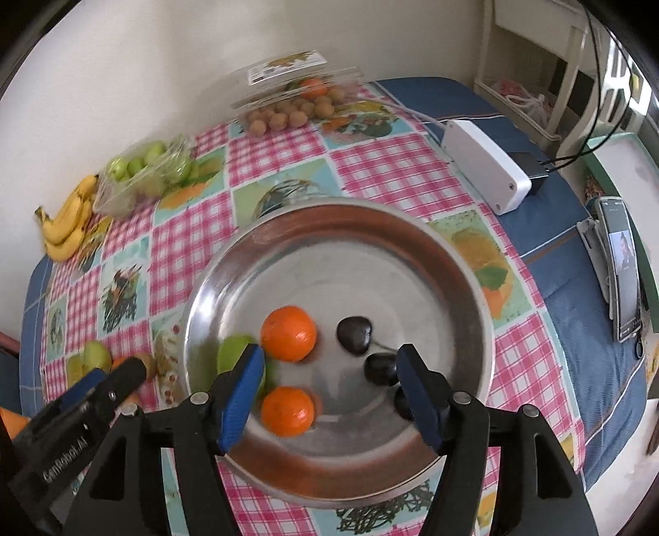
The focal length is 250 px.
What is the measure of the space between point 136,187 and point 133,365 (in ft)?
0.896

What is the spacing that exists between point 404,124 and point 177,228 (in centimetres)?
32.2

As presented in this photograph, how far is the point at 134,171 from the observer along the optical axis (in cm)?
30.8

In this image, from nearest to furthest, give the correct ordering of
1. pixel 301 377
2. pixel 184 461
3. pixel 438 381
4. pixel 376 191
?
pixel 184 461
pixel 438 381
pixel 301 377
pixel 376 191

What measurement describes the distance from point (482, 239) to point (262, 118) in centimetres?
31.6

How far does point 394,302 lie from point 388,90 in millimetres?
374

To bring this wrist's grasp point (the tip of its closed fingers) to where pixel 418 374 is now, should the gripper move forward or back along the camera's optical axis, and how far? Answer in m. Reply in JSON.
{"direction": "back", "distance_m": 0.044}

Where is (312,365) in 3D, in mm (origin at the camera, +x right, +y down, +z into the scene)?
(-12, 65, 190)

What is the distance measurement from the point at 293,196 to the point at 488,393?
252 millimetres

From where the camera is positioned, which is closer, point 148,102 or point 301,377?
point 301,377

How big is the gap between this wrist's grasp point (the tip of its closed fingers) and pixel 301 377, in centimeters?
7.3

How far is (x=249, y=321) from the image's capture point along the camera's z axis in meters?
0.209

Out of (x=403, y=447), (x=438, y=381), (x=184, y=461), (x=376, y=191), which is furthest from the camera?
(x=376, y=191)

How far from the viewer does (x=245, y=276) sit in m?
0.217

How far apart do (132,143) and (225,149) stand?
21.8 centimetres

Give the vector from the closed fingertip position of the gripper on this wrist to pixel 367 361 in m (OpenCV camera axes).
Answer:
(0.026, 0.018, 0.040)

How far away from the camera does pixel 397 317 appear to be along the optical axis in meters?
0.194

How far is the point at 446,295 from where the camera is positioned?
0.180 meters

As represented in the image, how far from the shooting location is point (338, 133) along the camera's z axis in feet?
0.932

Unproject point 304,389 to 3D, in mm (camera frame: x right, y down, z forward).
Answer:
(-19, 82, 184)

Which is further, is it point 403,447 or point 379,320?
point 379,320

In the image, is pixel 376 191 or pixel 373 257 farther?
pixel 376 191

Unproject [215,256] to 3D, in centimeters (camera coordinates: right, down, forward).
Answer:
(-9.7, -2.3, 20.1)

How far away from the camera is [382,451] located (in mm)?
154

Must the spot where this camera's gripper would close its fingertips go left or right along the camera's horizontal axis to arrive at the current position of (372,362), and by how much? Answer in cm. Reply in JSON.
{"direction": "right", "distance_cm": 2.9}

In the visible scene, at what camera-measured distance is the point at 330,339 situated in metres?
0.196

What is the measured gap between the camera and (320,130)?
0.295 m
